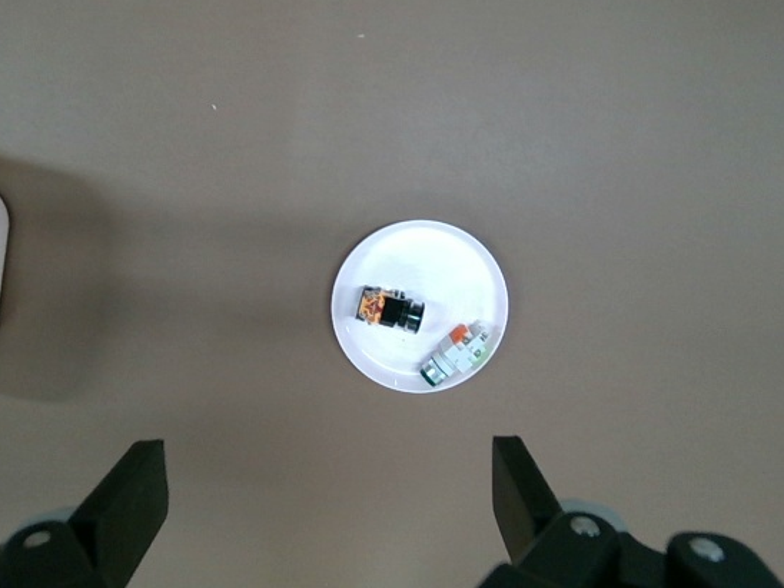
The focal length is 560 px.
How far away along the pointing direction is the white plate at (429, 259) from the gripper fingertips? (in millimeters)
423 millimeters
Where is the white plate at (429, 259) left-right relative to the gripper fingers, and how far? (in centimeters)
right 8.3 centimeters
